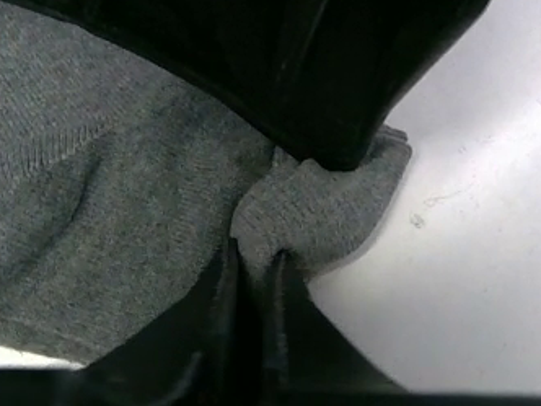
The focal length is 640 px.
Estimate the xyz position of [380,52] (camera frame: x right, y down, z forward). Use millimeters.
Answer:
(19, -26, 111)

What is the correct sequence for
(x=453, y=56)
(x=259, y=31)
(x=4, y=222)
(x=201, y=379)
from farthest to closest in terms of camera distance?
(x=453, y=56) → (x=4, y=222) → (x=259, y=31) → (x=201, y=379)

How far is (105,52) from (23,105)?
0.080 ft

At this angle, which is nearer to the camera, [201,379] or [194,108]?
[201,379]

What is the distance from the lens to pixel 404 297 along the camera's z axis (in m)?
0.16

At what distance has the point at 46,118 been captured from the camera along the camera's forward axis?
15.8cm

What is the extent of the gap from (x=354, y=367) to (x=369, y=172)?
0.08 metres

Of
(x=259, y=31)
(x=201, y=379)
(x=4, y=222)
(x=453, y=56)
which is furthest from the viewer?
(x=453, y=56)

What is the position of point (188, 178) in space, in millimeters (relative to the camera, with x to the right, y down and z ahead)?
(-20, -6, 155)

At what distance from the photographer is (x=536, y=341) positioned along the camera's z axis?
0.16m

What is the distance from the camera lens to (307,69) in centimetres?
11.7

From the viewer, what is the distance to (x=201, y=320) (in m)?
0.10

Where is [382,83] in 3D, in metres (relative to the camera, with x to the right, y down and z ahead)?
(0.021, -0.022, 0.119)

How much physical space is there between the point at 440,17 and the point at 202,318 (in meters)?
0.06

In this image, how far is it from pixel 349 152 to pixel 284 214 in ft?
0.07

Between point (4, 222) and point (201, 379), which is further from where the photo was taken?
point (4, 222)

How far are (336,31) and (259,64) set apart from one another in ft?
0.06

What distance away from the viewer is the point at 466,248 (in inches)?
6.60

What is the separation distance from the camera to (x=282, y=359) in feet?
0.28

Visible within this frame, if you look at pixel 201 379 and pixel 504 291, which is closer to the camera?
pixel 201 379

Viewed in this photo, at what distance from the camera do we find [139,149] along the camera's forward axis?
15.7 cm

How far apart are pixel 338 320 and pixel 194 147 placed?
0.183 feet

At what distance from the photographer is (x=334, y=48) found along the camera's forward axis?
11.1 cm
